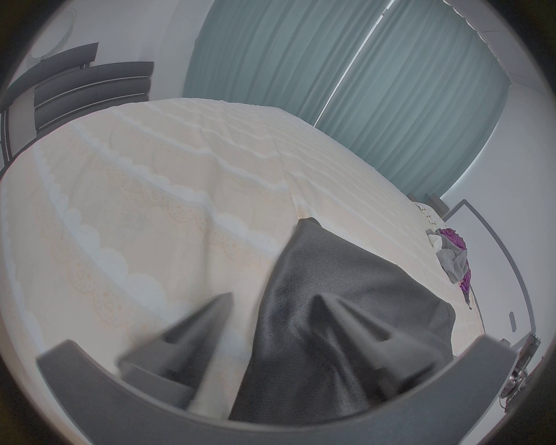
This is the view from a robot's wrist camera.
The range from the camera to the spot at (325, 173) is 304 mm.
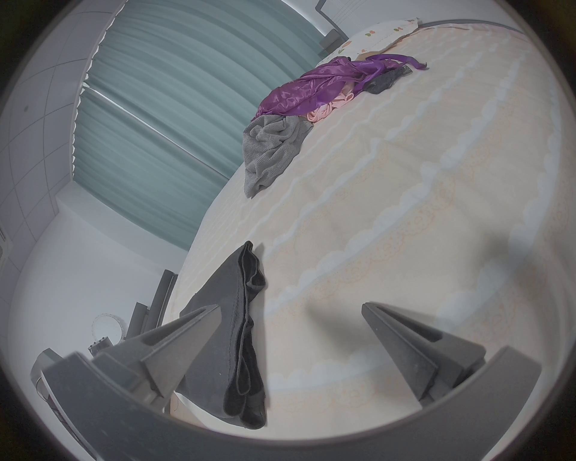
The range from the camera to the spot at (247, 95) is 1082 mm.
